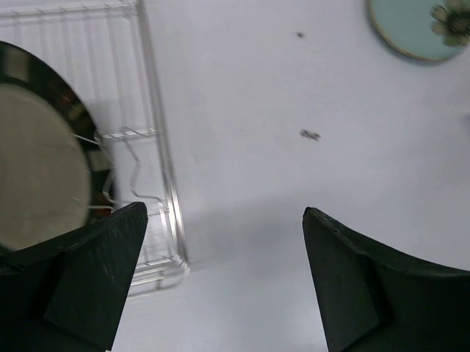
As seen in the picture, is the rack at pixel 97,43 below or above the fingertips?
In the picture, the rack at pixel 97,43 is above the fingertips.
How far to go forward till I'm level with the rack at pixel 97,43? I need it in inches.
Approximately 13.0 inches.
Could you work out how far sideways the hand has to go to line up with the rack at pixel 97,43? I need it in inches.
Something like 7.7 inches to the left.
